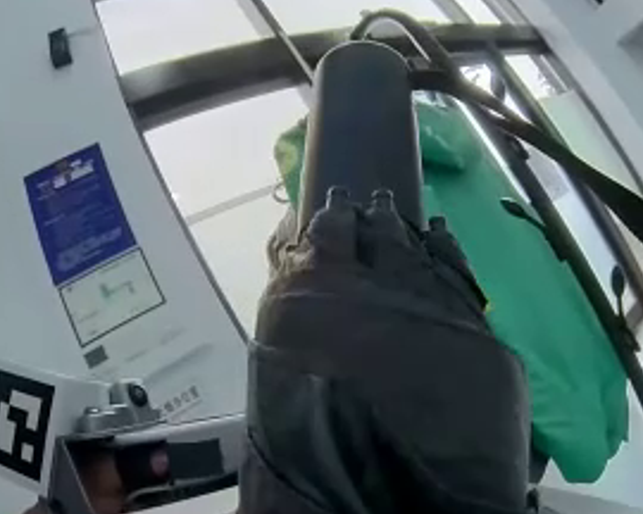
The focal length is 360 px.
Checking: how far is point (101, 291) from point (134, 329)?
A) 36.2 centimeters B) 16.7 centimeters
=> B
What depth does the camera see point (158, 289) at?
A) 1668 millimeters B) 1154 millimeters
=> B
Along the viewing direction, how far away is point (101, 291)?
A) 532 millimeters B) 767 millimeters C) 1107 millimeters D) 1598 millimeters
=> C
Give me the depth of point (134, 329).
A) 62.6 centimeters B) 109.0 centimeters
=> B
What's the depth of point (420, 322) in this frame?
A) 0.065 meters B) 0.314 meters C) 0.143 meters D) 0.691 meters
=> A
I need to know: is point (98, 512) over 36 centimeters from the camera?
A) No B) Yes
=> A
